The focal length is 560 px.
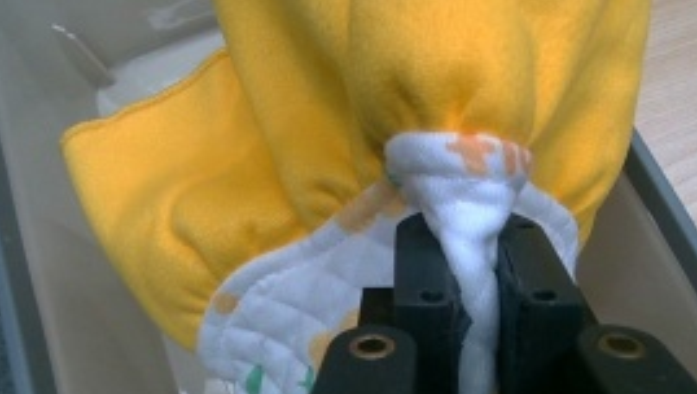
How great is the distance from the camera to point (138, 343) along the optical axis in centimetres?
22.3

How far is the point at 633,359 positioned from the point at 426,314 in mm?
27

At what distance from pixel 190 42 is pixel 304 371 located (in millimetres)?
234

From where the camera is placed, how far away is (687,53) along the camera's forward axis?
10.94 inches

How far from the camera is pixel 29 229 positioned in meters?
0.190

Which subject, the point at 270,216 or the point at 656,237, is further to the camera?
the point at 656,237

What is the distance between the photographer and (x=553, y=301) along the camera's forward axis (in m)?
0.072

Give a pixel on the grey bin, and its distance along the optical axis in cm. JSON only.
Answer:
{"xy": [14, 211], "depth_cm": 18.7}

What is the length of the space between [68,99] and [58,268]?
101 millimetres

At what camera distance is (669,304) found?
0.167 m

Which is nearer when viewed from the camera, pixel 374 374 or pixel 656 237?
pixel 374 374

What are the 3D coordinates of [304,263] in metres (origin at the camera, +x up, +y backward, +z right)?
(-0.013, -0.108, -0.008)

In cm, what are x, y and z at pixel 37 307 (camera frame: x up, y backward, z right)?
(-3.3, -17.5, -9.2)

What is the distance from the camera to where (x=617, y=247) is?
18.8cm

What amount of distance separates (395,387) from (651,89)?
0.875 feet

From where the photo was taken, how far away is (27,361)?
0.525 feet

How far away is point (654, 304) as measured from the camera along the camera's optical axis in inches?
6.90

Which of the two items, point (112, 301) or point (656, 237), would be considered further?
point (112, 301)
